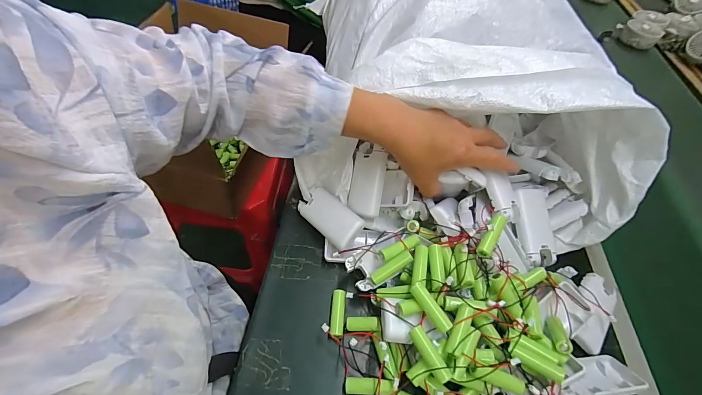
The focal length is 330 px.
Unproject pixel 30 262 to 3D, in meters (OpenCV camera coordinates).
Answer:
(-0.159, 0.032, 0.164)

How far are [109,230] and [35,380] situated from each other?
7.8 centimetres

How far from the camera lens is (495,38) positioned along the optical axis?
1.326 feet

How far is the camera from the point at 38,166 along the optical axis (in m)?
0.149

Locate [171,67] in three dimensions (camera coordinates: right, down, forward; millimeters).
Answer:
(-137, -99, 256)

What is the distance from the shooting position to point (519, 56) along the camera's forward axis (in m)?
0.367

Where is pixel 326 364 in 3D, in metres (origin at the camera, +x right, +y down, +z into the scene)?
(-0.025, 0.170, 0.339)

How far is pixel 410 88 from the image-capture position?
1.230ft

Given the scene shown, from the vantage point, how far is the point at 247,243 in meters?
0.829

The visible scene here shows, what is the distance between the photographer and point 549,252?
397 mm

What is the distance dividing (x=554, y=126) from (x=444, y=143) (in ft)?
0.888

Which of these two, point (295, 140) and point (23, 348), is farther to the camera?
point (295, 140)

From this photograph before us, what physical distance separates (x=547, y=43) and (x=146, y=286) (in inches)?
18.70

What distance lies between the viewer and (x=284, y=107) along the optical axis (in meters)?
0.327

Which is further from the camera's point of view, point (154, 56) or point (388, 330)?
point (388, 330)

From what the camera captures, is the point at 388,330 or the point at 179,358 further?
the point at 388,330

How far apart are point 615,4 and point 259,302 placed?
1311mm

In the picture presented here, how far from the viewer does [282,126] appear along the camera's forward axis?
0.335m

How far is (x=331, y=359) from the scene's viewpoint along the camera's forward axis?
343mm

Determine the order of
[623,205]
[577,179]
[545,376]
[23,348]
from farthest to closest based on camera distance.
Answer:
[577,179] > [623,205] > [545,376] > [23,348]

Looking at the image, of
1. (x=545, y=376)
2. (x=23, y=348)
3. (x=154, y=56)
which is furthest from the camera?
(x=545, y=376)

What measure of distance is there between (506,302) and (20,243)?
359 mm

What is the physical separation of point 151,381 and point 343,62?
0.436 meters
